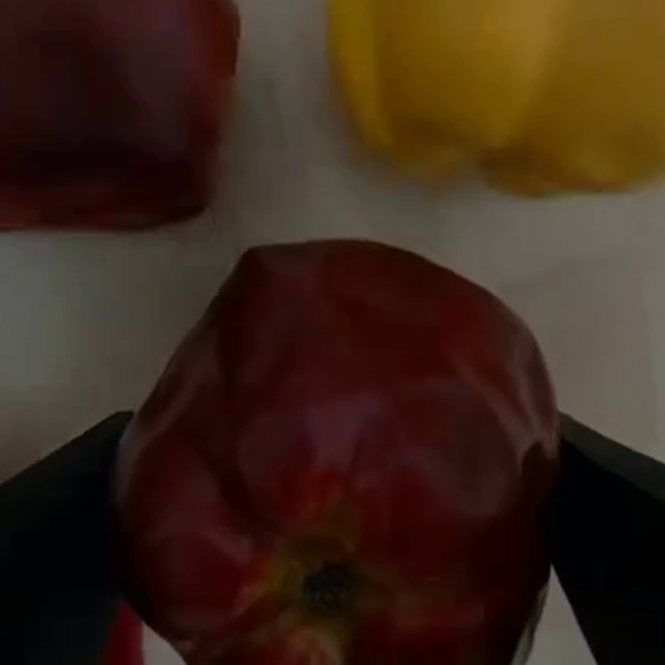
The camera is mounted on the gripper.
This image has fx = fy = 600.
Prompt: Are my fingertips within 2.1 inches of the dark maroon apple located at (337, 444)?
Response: yes

